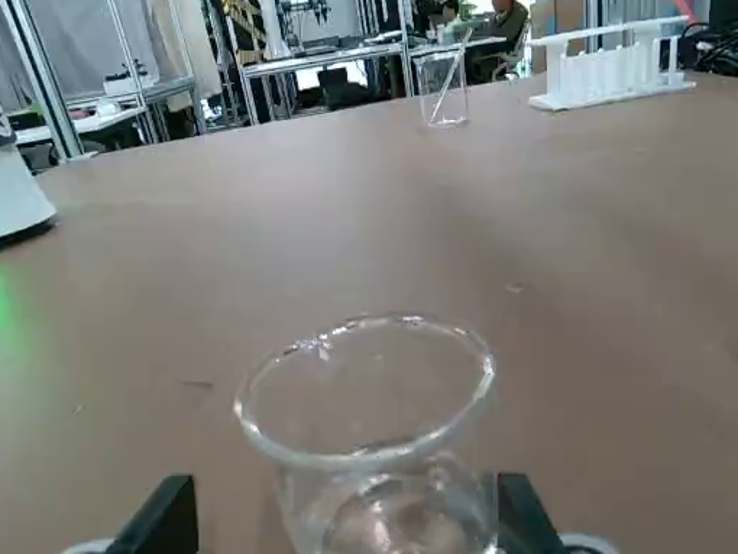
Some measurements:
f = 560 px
Relative to the camera, pixel x=411, y=546 sits at a depth of 0.167 metres.
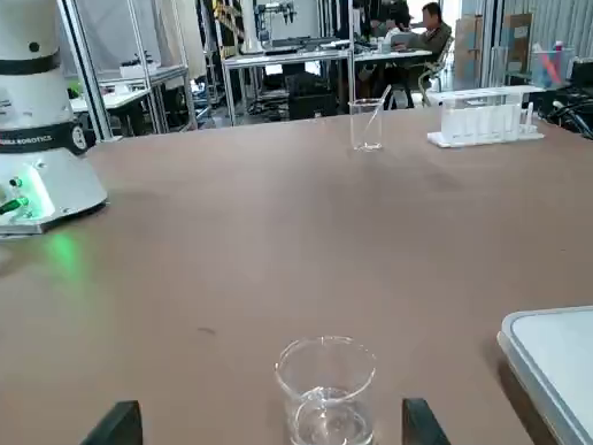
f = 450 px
Relative to the camera, pixel x=346, y=123 sits at a depth of 1.282 metres.
